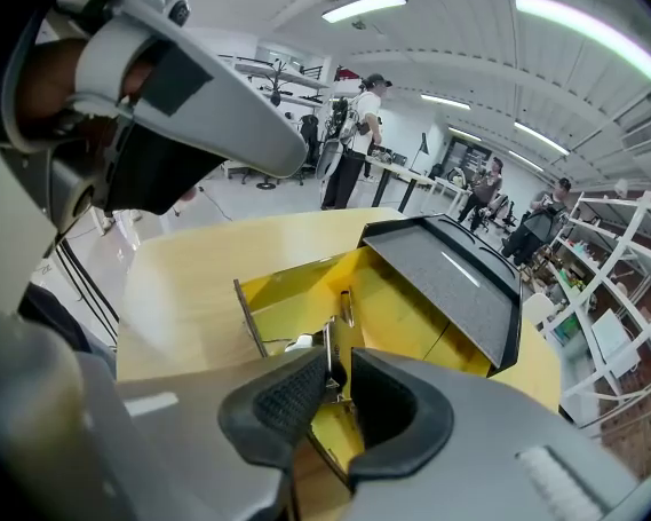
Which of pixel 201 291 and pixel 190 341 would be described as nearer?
pixel 190 341

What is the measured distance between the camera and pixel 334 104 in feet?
14.580

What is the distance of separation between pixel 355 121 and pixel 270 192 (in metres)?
5.068

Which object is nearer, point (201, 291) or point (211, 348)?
point (211, 348)

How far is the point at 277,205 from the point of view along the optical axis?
23.649 feet

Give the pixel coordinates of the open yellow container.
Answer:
[404,309]

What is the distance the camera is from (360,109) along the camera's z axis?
13.900 feet

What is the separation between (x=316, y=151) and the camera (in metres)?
9.197

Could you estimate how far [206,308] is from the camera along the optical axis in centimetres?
63.9

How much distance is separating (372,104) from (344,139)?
1360mm

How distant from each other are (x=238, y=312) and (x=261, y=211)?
6.771 meters

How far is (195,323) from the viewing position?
22.92 inches

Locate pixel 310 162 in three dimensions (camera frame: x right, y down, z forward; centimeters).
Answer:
(-93.4, -581.8, 956.0)

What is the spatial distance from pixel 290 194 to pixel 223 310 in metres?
8.489

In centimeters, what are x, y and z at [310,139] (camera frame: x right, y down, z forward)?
(-87.7, -652.9, 833.5)

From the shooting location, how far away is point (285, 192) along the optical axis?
8282 millimetres

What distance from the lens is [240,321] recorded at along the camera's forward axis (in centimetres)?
64.2
